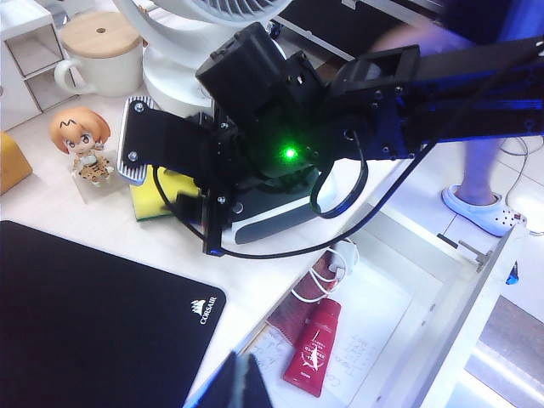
Input: I'd like to know the distance between the open drawer near 411,296 and the surface at 155,318.
[A] 10.3 centimeters [B] 5.2 centimeters [C] 20.1 centimeters [D] 39.5 centimeters
Output: D
Input: Depth of the open drawer near 411,296 from the viewer?
[A] 60.0 centimeters [B] 85.0 centimeters [C] 42.4 centimeters
Output: A
Input: Give me the direct distance from the surface at 162,319 to the surface at 280,18.
[A] 278.3 centimeters [B] 196.8 centimeters
Output: B
Input: From where this photo was taken, how far away is the surface at 280,18?
[A] 201.8 centimeters [B] 142.2 centimeters
Output: A
